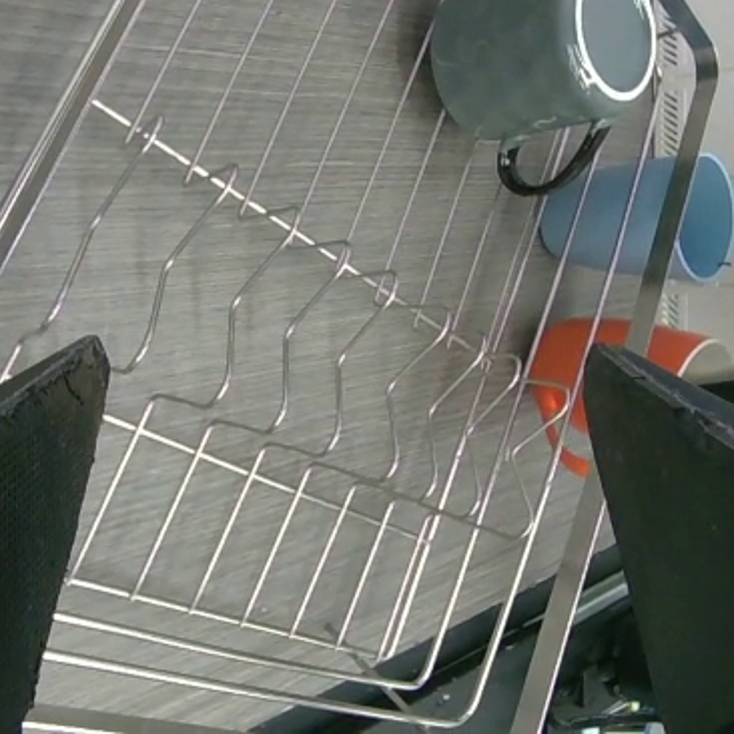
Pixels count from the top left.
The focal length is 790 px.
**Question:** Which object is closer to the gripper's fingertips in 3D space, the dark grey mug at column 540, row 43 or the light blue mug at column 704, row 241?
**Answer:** the dark grey mug

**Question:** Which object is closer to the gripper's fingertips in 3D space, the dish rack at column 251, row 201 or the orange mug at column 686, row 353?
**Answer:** the dish rack

